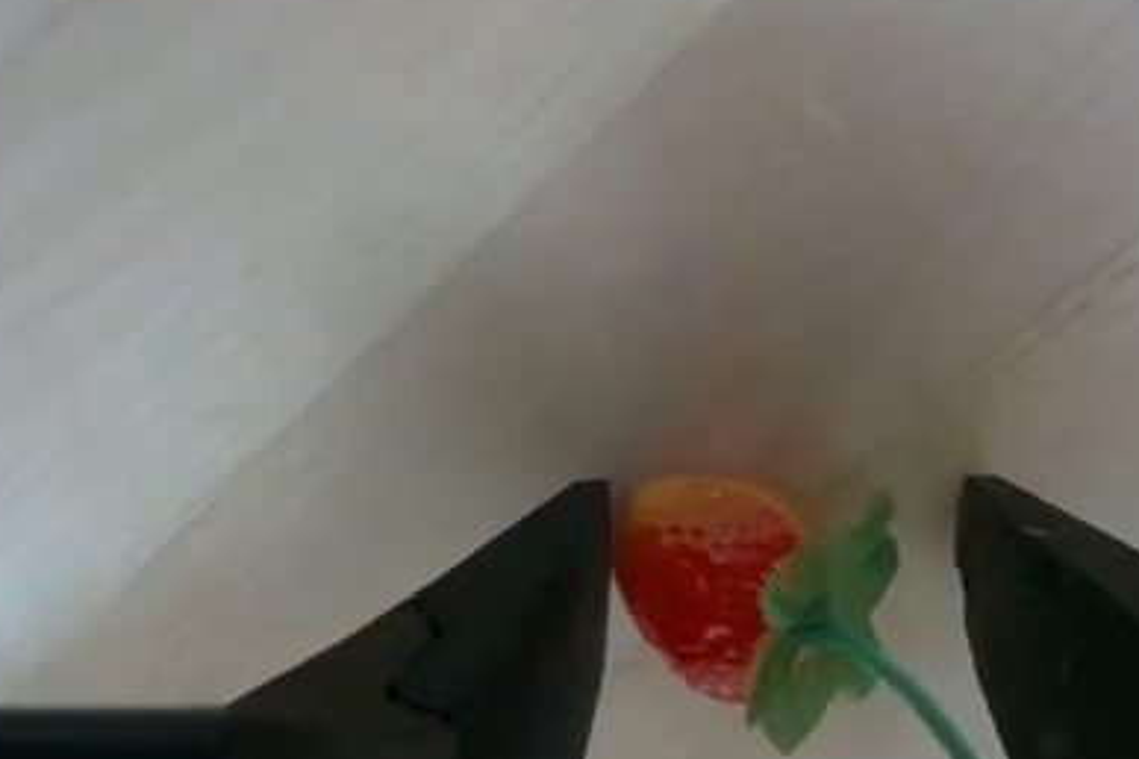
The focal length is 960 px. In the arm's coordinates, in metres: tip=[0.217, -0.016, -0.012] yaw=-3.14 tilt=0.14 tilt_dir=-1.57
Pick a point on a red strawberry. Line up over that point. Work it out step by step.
Red strawberry: pixel (710, 531)
Spot straight below the gripper: (759, 520)
Gap right in the picture ~ -0.006 m
Gap up in the picture ~ 0.004 m
Picture right, in the arm's axes = (cos(yaw), sin(yaw)) = (cos(-3.14), sin(-3.14)) = (-1.000, -0.002)
Picture up, in the arm's axes = (-sin(yaw), cos(yaw)) = (0.002, -1.000)
Move = gap right * picture right + gap up * picture up = -0.006 * (-1.000, -0.002) + 0.004 * (0.002, -1.000) = (0.006, -0.004) m
Goal = tip + move = (0.217, -0.016) + (0.006, -0.004) = (0.223, -0.020) m
Length of the move = sqrt(0.006**2 + (-0.004)**2) = 0.007 m
Lined up to begin with (within 0.02 m)? 0.007 < 0.02, so yes
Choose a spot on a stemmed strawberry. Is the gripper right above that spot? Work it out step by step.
Stemmed strawberry: pixel (751, 592)
Spot straight below the gripper: (759, 520)
Gap right in the picture ~ -0.002 m
Gap up in the picture ~ -0.001 m
Picture right, in the arm's axes = (cos(yaw), sin(yaw)) = (cos(-3.14), sin(-3.14)) = (-1.000, -0.002)
Picture up, in the arm's axes = (-sin(yaw), cos(yaw)) = (0.002, -1.000)
Move = gap right * picture right + gap up * picture up = -0.002 * (-1.000, -0.002) + (-0.001) * (0.002, -1.000) = (0.002, 0.001) m
Goal = tip + move = (0.217, -0.016) + (0.002, 0.001) = (0.219, -0.015) m
Length of the move = sqrt(0.002**2 + 0.001**2) = 0.002 m
Lined up (within 0.02 m)? 0.002 < 0.02, so yes
